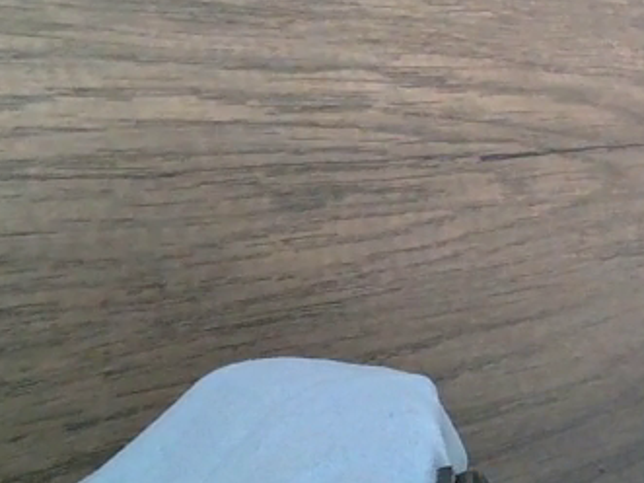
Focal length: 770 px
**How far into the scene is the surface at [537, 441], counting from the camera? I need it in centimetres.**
Its depth is about 21.3 centimetres.

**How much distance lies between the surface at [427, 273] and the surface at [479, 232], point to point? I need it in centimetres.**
Looks like 2.5 centimetres.

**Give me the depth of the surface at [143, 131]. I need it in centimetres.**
That's 20.2 centimetres.

